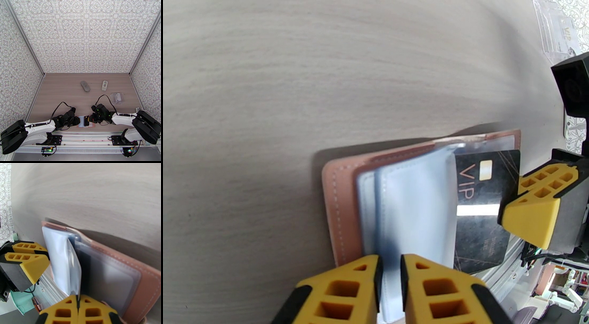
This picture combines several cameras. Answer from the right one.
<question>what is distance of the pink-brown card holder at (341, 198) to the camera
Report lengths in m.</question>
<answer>0.079 meters.</answer>
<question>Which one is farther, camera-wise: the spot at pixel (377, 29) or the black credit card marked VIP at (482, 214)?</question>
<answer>The black credit card marked VIP at (482, 214).</answer>
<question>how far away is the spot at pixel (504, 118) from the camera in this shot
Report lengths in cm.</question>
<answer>16.6 centimeters.</answer>
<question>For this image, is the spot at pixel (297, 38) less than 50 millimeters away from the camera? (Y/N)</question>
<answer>N.</answer>
